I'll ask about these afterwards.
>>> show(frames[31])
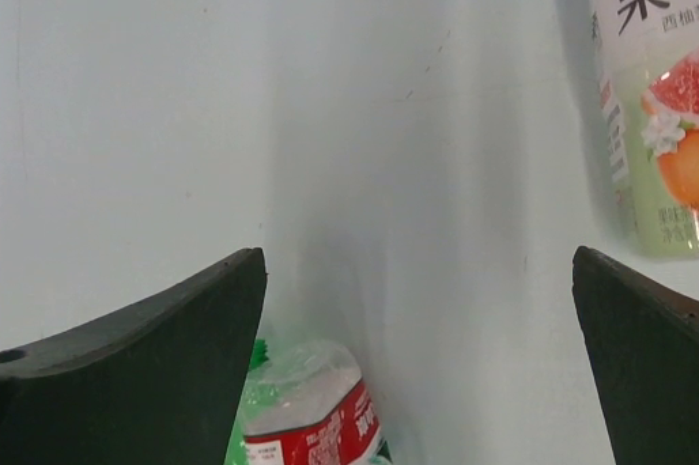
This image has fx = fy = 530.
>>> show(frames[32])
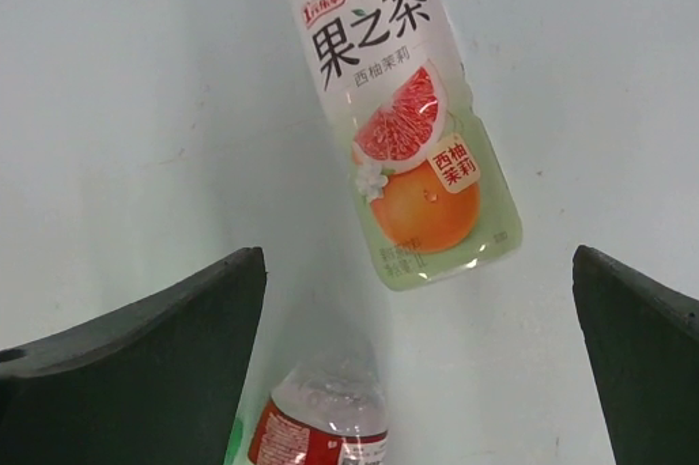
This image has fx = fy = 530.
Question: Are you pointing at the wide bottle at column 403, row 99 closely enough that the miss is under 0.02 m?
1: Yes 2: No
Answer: 2

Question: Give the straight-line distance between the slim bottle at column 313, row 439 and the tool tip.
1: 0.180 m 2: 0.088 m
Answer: 1

